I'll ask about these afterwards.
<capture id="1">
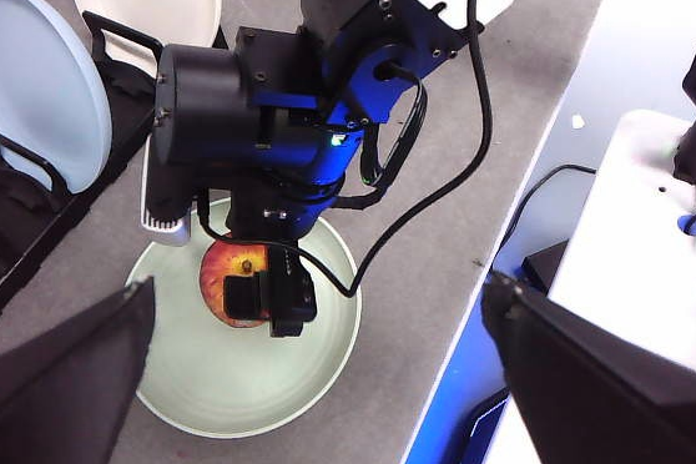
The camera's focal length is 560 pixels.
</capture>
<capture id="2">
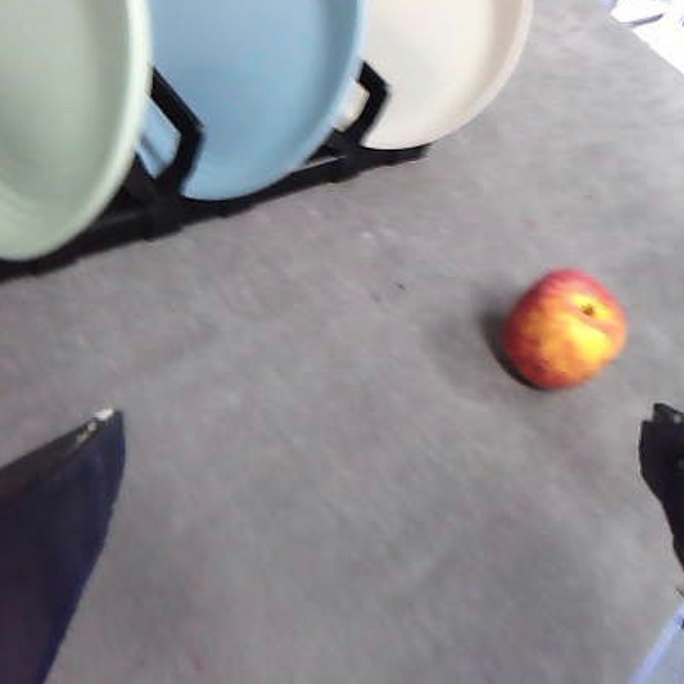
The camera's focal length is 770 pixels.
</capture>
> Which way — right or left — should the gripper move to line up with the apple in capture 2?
right
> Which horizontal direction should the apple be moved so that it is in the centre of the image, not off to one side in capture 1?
right
